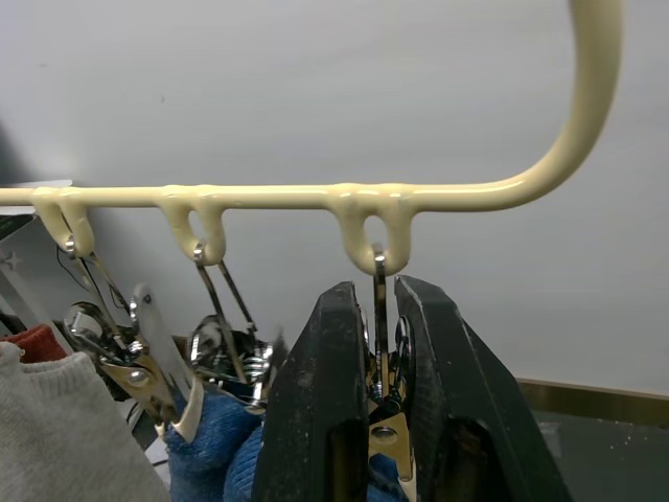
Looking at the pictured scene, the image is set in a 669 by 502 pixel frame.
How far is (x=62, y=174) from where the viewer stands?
886 millimetres

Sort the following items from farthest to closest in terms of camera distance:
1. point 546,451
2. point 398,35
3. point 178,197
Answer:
point 398,35
point 178,197
point 546,451

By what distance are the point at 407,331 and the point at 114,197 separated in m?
0.103

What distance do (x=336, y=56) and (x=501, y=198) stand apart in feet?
1.947

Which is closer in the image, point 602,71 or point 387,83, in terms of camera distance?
point 602,71

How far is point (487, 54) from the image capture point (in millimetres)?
560

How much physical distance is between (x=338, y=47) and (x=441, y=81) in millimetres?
162

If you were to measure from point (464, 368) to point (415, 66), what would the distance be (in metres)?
0.607

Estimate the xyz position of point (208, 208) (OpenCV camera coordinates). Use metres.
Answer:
(-0.037, -0.012, 0.119)

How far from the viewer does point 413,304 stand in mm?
85

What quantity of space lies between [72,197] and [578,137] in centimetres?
14.4

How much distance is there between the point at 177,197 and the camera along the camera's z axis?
121 mm

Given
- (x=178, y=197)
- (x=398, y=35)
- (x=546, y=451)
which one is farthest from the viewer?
(x=398, y=35)

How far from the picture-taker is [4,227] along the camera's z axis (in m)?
0.759

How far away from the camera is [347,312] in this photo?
8.0cm

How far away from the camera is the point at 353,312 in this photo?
8.0cm

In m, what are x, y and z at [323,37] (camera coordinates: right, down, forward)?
(-0.017, -0.315, 0.602)

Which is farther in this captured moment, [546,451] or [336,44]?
[336,44]

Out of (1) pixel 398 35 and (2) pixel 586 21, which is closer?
(2) pixel 586 21

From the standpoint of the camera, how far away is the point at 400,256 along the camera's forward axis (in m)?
0.105

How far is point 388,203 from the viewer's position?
9.9 cm

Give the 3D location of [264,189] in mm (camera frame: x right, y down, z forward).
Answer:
(-19, -16, 113)
